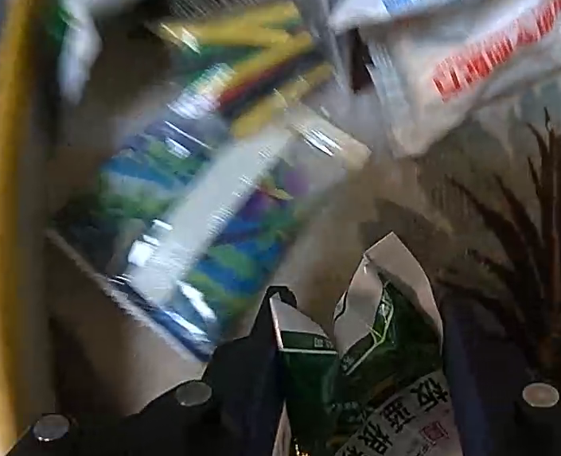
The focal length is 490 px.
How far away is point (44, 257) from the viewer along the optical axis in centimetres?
15.0

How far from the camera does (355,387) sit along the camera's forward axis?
0.106 metres

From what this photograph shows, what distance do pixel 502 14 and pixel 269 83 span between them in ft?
0.267

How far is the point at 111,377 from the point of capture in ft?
0.494

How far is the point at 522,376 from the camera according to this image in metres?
0.083

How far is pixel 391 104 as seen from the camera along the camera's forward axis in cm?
17.3

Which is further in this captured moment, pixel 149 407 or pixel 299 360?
pixel 299 360

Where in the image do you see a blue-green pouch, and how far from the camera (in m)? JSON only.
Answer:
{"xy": [199, 226], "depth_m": 0.149}

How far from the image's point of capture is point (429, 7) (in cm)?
15.0

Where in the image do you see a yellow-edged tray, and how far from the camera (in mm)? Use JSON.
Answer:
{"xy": [16, 146], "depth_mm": 116}

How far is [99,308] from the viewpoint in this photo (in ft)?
0.505

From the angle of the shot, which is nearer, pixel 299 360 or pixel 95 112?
pixel 299 360

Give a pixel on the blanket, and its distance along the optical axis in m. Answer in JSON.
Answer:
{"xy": [533, 146], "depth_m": 0.179}

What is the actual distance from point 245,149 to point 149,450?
10.2cm

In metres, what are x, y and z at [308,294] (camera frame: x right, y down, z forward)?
(0.009, 0.021, 0.157)

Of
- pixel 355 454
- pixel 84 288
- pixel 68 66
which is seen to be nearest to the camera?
pixel 355 454

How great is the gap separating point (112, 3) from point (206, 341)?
0.345 feet

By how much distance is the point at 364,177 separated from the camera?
0.549 feet

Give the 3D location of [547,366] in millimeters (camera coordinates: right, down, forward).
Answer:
(99, 56, 161)

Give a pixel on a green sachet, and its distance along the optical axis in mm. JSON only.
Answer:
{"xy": [366, 401], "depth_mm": 105}

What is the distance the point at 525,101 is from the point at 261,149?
0.116 meters
